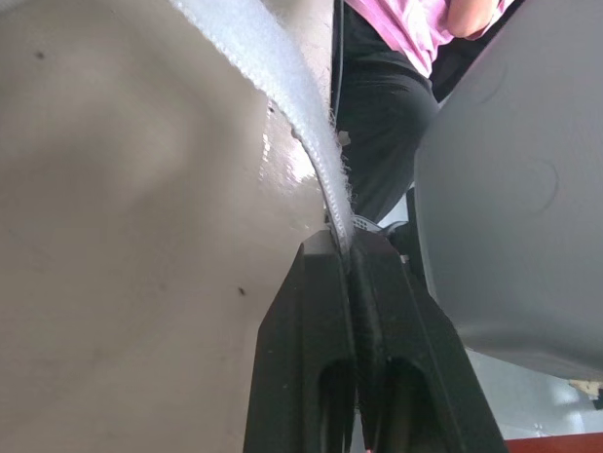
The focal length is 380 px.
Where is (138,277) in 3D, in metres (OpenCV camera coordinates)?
(-0.037, 0.011, 0.088)

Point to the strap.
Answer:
(320, 135)

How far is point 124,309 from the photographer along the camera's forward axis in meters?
0.083

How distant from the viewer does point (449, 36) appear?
2.916ft

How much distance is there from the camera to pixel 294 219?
0.414 feet

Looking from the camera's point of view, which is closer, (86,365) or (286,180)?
(86,365)

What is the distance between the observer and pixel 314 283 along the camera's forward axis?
7.2 centimetres

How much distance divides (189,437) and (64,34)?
10.5 centimetres

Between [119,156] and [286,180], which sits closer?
[119,156]

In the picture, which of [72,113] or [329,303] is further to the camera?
[72,113]

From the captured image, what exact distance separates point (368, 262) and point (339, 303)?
1.2 cm

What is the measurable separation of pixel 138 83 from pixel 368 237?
79 mm

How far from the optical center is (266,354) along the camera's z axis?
0.209 feet

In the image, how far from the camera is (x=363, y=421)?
0.215ft

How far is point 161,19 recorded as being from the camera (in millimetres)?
126

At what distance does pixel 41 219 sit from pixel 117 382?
0.037 metres

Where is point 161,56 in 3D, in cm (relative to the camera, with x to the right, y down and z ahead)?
(-4.4, -5.3, 12.0)

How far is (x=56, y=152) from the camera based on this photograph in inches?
3.44
